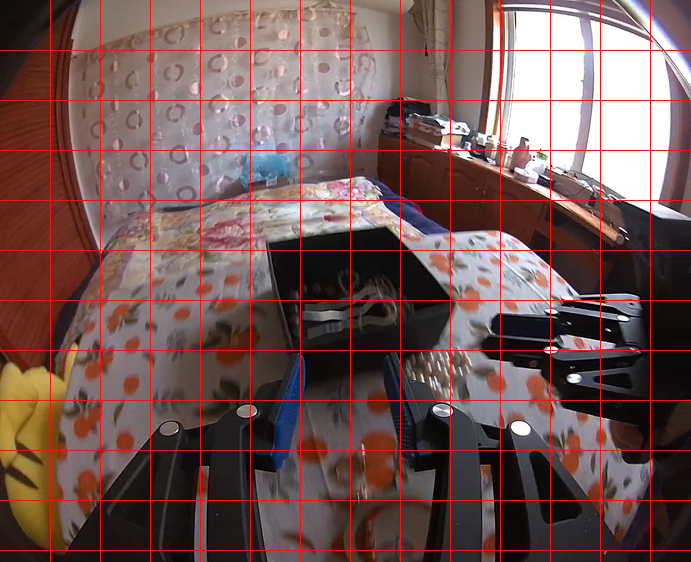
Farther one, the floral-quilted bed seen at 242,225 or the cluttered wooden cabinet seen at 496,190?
The cluttered wooden cabinet is farther.
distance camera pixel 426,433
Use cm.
6.8cm from the camera.
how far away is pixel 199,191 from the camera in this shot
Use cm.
167.3cm or so.
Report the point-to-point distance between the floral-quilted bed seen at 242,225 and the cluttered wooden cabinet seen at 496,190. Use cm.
~129.9cm
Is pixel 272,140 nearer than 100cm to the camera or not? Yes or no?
no
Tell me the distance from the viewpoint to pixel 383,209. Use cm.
The depth is 120.1cm.
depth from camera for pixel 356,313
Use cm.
It's roughly 23.0cm from the lens.
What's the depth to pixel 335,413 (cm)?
Around 18.1cm.
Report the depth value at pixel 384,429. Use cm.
Depth: 17.3cm.
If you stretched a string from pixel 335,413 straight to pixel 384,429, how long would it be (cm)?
Somewhere around 3.7cm.
